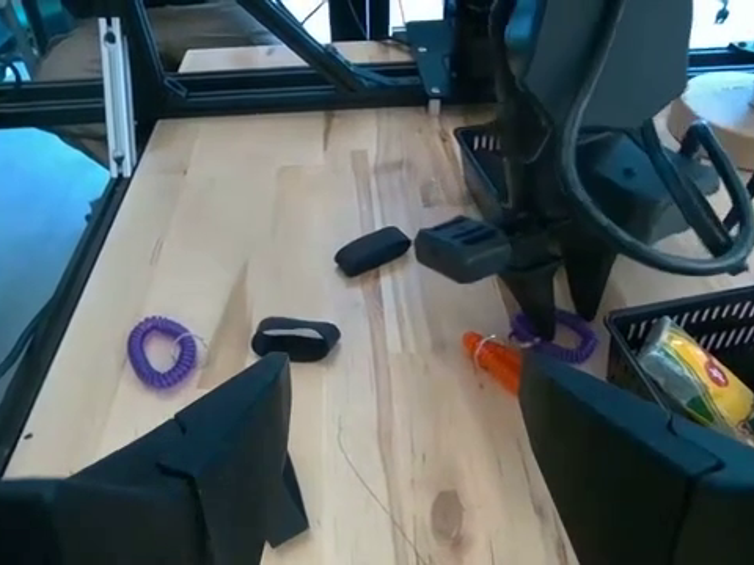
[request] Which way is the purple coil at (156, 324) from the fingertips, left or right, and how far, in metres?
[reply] left: 0.158
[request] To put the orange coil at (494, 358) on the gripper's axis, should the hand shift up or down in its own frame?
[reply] down
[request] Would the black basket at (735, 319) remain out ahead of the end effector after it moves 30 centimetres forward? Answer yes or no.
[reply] no
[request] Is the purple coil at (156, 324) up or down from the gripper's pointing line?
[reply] down
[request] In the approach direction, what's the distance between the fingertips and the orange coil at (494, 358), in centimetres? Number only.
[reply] 19.2
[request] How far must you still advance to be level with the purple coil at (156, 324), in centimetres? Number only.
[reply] 22.5
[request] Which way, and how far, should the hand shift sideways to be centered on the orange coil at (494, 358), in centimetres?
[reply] right: 7.0
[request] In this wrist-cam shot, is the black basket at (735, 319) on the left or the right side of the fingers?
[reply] right
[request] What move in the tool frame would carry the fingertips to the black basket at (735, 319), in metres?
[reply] right: 0.216 / down: 0.076 / forward: 0.189
